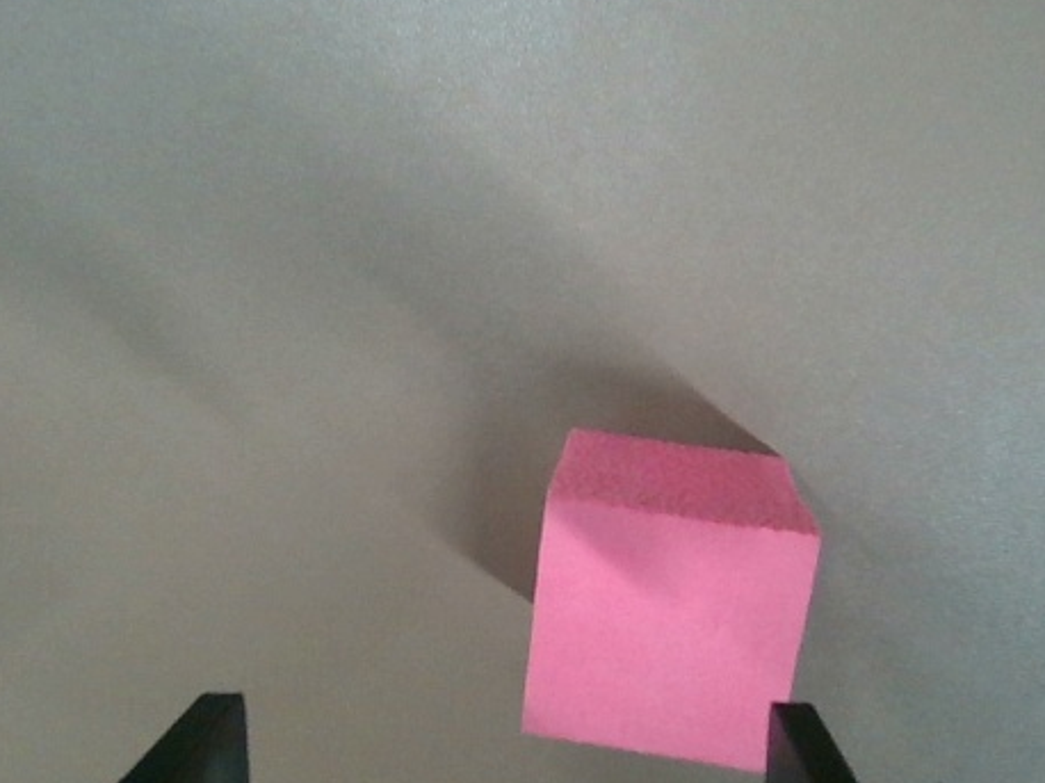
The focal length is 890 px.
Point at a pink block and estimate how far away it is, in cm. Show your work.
Location: (681, 551)
Endpoints: (537, 575), (804, 620)
Apparent size = √((804 − 537)² + (620 − 575)²) = 271 px
Actual size ≈ 5.9 cm
Distance from the camera = focal length × actual size ÷ apparent size = 890 × 5.9 ÷ 271 = 19.4 cm
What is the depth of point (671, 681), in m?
0.200
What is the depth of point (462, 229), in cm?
24.1
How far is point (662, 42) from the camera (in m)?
0.224
